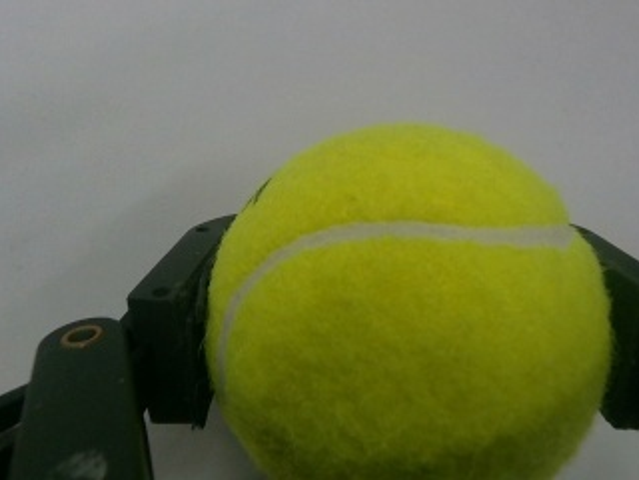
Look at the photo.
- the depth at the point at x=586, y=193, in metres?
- The depth of the point at x=586, y=193 is 0.138 m.
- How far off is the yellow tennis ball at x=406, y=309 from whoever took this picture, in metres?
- The depth of the yellow tennis ball at x=406, y=309 is 0.048 m.
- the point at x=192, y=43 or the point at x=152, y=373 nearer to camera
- Looking at the point at x=192, y=43 and the point at x=152, y=373, what sits nearer the lens is the point at x=152, y=373.
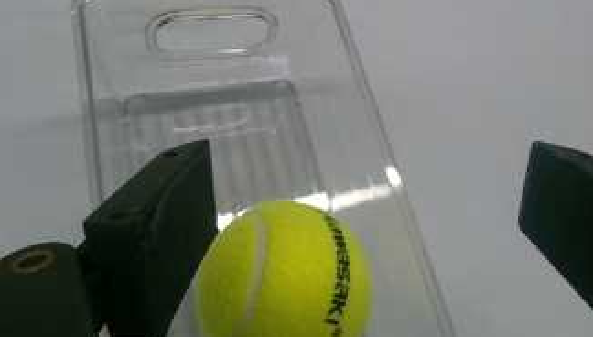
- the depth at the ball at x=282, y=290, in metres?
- The depth of the ball at x=282, y=290 is 0.121 m.
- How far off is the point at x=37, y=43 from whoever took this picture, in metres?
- The depth of the point at x=37, y=43 is 0.224 m.
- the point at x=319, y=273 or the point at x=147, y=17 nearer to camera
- Looking at the point at x=319, y=273 and the point at x=147, y=17, what sits nearer the lens is the point at x=319, y=273.
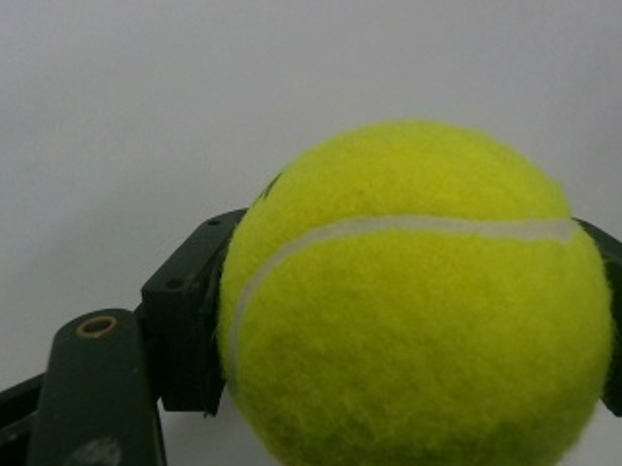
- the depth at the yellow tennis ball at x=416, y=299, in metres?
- The depth of the yellow tennis ball at x=416, y=299 is 0.046 m.
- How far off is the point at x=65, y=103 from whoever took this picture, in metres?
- The depth of the point at x=65, y=103 is 0.154 m.
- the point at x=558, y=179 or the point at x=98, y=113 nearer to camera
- Looking at the point at x=558, y=179 and the point at x=98, y=113, what sits nearer the lens is the point at x=98, y=113.
